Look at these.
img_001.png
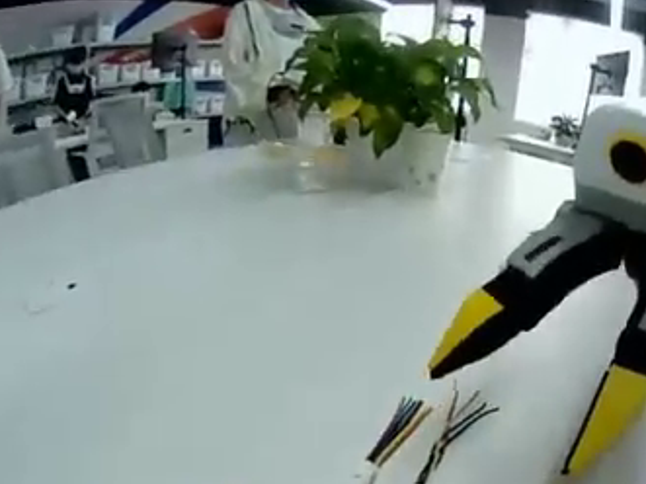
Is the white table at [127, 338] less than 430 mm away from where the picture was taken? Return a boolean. true
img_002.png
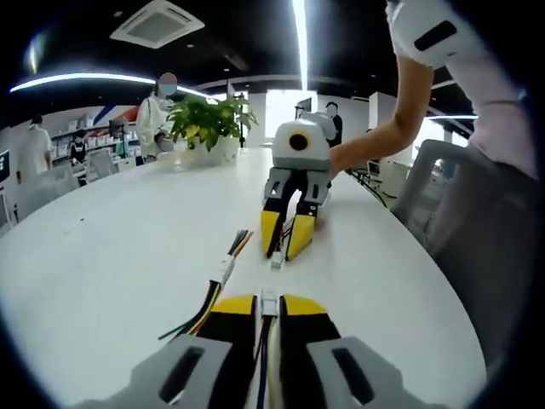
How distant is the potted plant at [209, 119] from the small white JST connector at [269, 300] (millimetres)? around 683 mm
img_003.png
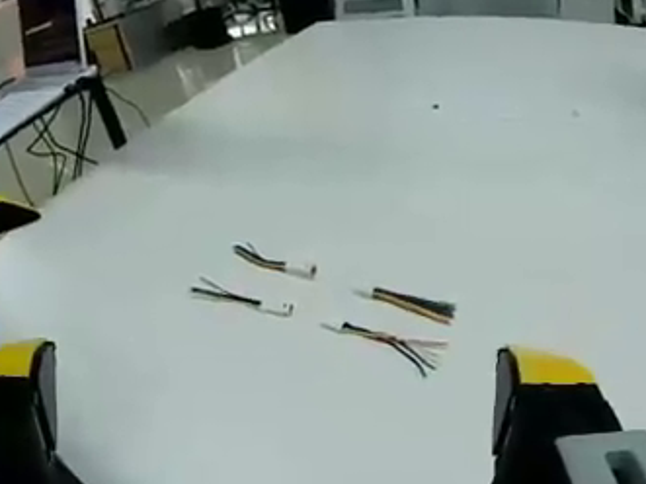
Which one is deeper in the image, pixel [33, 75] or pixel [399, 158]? pixel [33, 75]
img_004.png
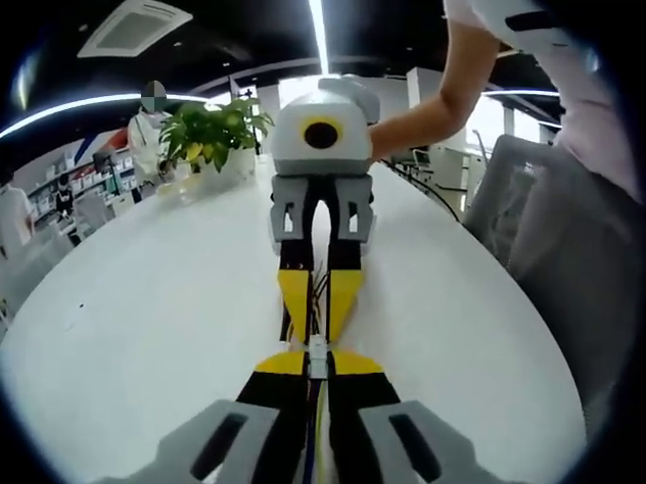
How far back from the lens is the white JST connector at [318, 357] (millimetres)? around 108 mm
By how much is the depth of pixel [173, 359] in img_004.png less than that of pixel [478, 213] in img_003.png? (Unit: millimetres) 253 mm
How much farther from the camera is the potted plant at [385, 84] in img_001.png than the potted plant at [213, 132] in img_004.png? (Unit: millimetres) 149 mm
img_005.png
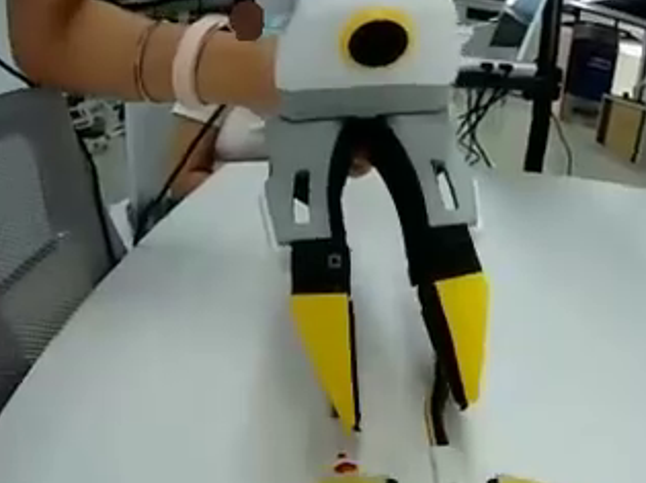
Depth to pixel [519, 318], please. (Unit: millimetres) around 252 mm
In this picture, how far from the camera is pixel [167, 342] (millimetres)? around 246 mm
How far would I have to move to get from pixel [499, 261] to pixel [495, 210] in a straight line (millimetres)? around 122 mm
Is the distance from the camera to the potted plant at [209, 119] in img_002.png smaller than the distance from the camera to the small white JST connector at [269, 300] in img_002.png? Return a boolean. false
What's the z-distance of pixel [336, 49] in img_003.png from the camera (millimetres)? around 872 mm
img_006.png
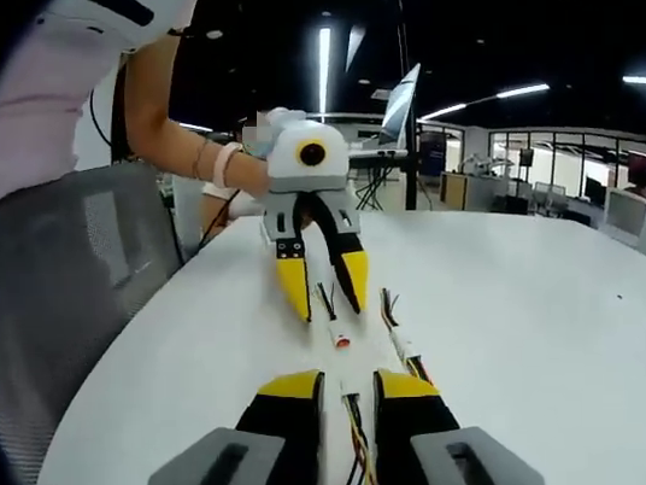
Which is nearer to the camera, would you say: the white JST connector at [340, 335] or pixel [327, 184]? the white JST connector at [340, 335]
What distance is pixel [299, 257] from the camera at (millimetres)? around 192 mm
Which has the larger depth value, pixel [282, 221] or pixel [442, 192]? pixel [442, 192]
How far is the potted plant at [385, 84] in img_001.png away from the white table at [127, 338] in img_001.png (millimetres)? around 571 mm
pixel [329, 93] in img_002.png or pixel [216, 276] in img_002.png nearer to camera pixel [216, 276] in img_002.png
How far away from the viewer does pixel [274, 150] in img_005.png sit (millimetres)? around 179 mm
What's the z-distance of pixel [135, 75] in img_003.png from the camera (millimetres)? around 4223 mm
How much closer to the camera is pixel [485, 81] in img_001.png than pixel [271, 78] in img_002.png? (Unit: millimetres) 3560 mm
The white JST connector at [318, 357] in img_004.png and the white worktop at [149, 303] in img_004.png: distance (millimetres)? around 208 mm
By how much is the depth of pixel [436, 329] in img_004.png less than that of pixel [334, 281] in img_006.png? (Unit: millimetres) 128 mm
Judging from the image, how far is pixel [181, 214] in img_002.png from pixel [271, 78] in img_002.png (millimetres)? around 5620 mm
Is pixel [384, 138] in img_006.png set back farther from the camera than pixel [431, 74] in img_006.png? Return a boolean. false
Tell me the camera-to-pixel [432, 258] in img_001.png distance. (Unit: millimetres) around 440 mm
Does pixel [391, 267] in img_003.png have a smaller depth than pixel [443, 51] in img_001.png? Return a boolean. true
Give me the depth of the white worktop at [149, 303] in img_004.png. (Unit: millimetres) around 180 mm
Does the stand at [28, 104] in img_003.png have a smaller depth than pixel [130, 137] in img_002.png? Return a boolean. true
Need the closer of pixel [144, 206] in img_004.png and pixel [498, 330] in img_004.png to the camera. pixel [498, 330] in img_004.png
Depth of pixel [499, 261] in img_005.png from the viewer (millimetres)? around 322 mm
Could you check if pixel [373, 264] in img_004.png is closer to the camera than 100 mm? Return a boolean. false
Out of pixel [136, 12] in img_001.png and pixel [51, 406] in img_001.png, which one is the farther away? pixel [136, 12] in img_001.png
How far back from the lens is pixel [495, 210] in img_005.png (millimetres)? around 426 mm
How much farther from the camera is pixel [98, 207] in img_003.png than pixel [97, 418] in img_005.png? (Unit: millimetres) 318 mm
